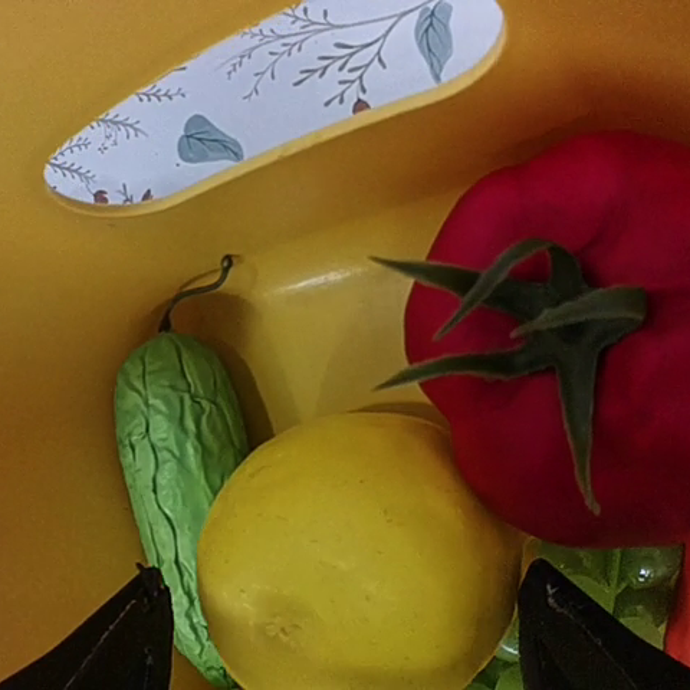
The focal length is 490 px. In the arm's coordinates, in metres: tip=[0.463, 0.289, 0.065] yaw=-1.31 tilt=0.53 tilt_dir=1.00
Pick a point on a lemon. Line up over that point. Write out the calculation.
Lemon: pixel (355, 571)
Where the gripper would land: (343, 592)
Offset right in the image: about 0.007 m
Offset up in the image: about 0.014 m
Image right, in the arm's axes = (cos(yaw), sin(yaw)) = (cos(-1.31), sin(-1.31)) = (0.258, -0.966)
Image up, in the arm's axes = (-sin(yaw), cos(yaw)) = (0.966, 0.258)
Move = offset right * image right + offset up * image up = 0.007 * (0.258, -0.966) + 0.014 * (0.966, 0.258) = (0.015, -0.003) m
Goal = tip + move = (0.463, 0.289) + (0.015, -0.003) = (0.478, 0.286) m
Length of the move = sqrt(0.015^2 + (-0.003)^2) = 0.015 m
Lined up before the move (within 0.02 m)? 0.015 < 0.02, so yes
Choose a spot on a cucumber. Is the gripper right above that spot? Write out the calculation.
Cucumber: pixel (180, 427)
Where the gripper would land: (343, 592)
Offset right in the image: about -0.054 m
Offset up in the image: about 0.028 m
Image right, in the arm's axes = (cos(yaw), sin(yaw)) = (cos(-1.31), sin(-1.31)) = (0.258, -0.966)
Image up, in the arm's axes = (-sin(yaw), cos(yaw)) = (0.966, 0.258)
Move = offset right * image right + offset up * image up = -0.054 * (0.258, -0.966) + 0.028 * (0.966, 0.258) = (0.013, 0.059) m
Goal = tip + move = (0.463, 0.289) + (0.013, 0.059) = (0.476, 0.348) m
Length of the move = sqrt(0.013^2 + 0.059^2) = 0.060 m
Lined up (within 0.02 m)? 0.060 >= 0.02, so no
